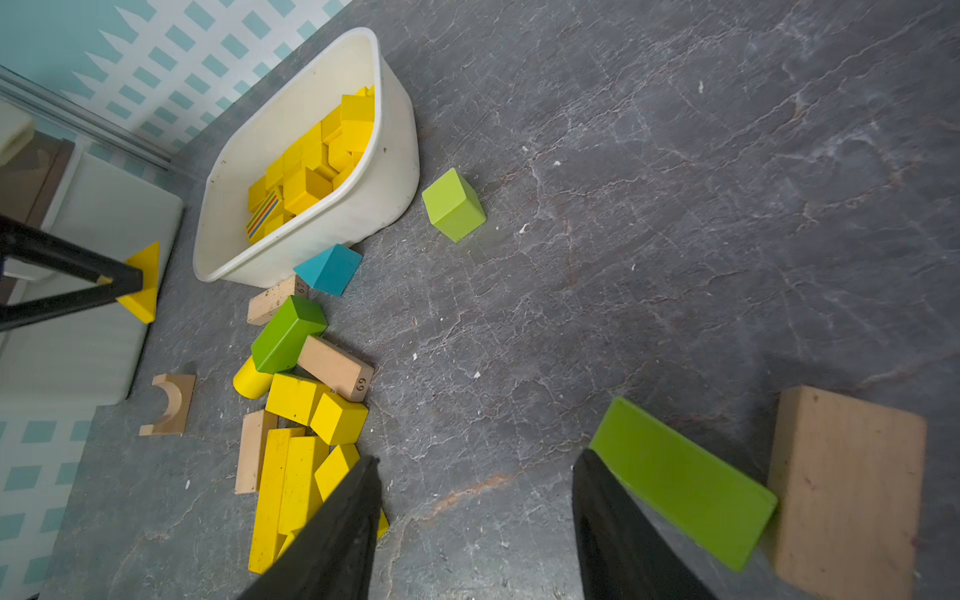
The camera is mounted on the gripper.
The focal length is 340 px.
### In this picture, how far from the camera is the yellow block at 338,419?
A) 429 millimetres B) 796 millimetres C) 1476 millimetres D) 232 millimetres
D

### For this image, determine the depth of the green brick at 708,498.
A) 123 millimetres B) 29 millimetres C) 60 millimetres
A

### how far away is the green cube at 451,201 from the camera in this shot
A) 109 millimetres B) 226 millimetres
B

